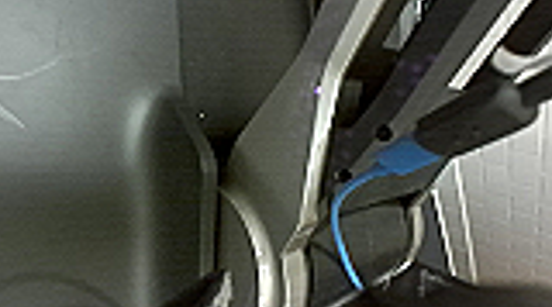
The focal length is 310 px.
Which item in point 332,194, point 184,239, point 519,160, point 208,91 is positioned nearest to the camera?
point 332,194

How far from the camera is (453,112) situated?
88 mm

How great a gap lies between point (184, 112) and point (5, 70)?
9.6 cm

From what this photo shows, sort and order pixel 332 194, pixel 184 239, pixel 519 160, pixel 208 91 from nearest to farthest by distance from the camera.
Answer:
pixel 332 194, pixel 184 239, pixel 208 91, pixel 519 160

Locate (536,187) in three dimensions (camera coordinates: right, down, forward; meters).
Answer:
(0.917, 0.122, 1.111)

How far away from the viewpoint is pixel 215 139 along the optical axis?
0.278 metres

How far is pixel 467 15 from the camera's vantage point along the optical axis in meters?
0.130

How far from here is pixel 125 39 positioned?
197mm

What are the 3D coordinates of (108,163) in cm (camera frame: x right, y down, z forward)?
(-10.6, 0.7, 19.3)

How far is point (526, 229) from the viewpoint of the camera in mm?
1263

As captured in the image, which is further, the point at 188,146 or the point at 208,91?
the point at 208,91

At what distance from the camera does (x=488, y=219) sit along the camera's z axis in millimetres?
1363

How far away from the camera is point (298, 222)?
165 millimetres

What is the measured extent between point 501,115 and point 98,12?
212 mm

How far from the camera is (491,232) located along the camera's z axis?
140.2 centimetres

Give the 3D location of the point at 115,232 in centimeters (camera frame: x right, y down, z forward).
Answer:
(-10.5, 5.2, 19.7)

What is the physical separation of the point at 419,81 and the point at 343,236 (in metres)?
0.109

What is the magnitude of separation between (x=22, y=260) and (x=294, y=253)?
0.154m

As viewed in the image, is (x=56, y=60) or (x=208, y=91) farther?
(x=208, y=91)

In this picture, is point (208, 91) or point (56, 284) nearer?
point (56, 284)

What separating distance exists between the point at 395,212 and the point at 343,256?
0.270 ft

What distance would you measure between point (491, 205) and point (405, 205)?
132.1cm

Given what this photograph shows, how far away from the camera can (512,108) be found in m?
0.081
